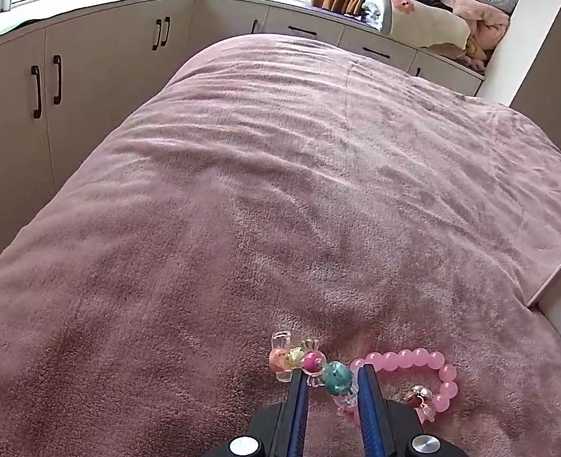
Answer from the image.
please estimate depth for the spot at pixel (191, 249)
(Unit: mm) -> around 225mm
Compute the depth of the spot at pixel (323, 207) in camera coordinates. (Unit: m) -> around 0.288m
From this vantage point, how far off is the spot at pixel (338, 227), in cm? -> around 27.6cm
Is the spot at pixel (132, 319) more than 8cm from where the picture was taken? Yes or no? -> yes
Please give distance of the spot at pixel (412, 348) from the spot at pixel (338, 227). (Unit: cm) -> around 10.9cm
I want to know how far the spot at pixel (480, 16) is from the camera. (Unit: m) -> around 1.325m
